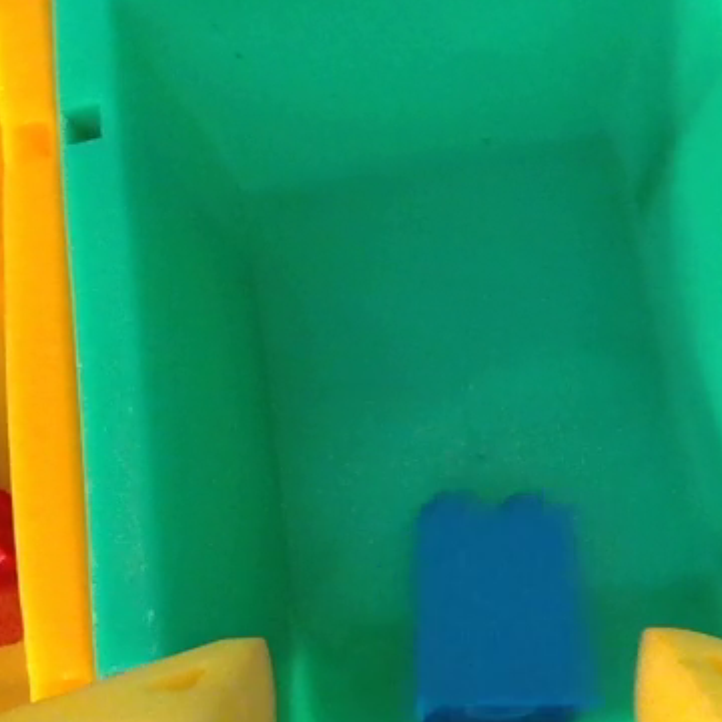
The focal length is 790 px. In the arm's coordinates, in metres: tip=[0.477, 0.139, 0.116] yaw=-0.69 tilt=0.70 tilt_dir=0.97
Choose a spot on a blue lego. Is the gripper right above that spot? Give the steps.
Blue lego: pixel (506, 660)
Spot straight below the gripper: (478, 636)
Offset right in the image ≈ 0.005 m
Offset up in the image ≈ -0.005 m
Image right, in the arm's axes = (cos(yaw), sin(yaw)) = (cos(-0.69), sin(-0.69)) = (0.771, -0.637)
Image up, in the arm's axes = (-sin(yaw), cos(yaw)) = (0.637, 0.771)
Move = offset right × image right + offset up × image up = 0.005 × (0.771, -0.637) + (-0.005) × (0.637, 0.771) = (0.001, -0.007) m
Target = tip + move = (0.477, 0.139) + (0.001, -0.007) = (0.478, 0.132) m
Length of the move = √(0.001² + (-0.007)²) = 0.007 m
Lined up (within 0.02 m)? 0.007 < 0.02, so yes
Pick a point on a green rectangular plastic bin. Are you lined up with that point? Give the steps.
Green rectangular plastic bin: pixel (452, 199)
Spot straight below the gripper: (478, 636)
Offset right in the image ≈ -0.004 m
Offset up in the image ≈ 0.106 m
Image right, in the arm's axes = (cos(yaw), sin(yaw)) = (cos(-0.69), sin(-0.69)) = (0.771, -0.637)
Image up, in the arm's axes = (-sin(yaw), cos(yaw)) = (0.637, 0.771)
Move = offset right × image right + offset up × image up = -0.004 × (0.771, -0.637) + 0.106 × (0.637, 0.771) = (0.064, 0.084) m
Target = tip + move = (0.477, 0.139) + (0.064, 0.084) = (0.541, 0.223) m
Length of the move = √(0.064² + 0.084²) = 0.106 m
Lined up (within 0.02 m)? 0.106 ≥ 0.02, so no
